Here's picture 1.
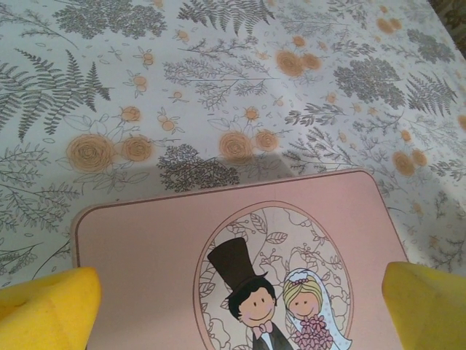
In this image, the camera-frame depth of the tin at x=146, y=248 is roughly 168 millimeters.
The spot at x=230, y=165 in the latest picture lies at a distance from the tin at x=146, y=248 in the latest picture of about 158 millimeters.
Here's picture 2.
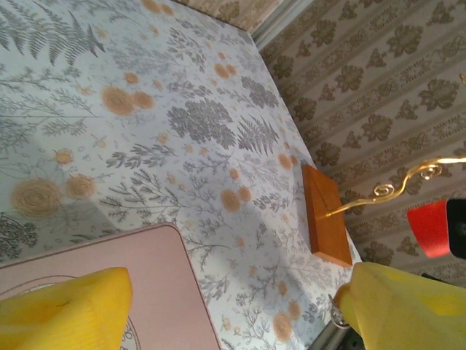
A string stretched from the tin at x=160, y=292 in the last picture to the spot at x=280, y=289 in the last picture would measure 269 millimeters.
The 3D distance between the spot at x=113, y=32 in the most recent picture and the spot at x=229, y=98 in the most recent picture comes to 240 millimeters.
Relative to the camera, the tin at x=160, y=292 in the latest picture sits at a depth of 229 millimeters.
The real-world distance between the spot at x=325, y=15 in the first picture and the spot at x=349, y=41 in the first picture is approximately 62 millimeters.
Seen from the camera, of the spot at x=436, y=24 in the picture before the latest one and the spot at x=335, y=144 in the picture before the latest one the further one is the spot at x=436, y=24 in the picture before the latest one.
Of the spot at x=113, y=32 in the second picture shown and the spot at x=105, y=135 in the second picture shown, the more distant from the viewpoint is the spot at x=113, y=32 in the second picture shown.
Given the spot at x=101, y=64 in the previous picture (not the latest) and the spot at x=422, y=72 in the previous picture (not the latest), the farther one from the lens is the spot at x=422, y=72 in the previous picture (not the latest).
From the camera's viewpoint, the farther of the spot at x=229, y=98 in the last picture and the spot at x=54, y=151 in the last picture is the spot at x=229, y=98 in the last picture.
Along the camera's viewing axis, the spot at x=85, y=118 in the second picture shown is 346 millimeters out.
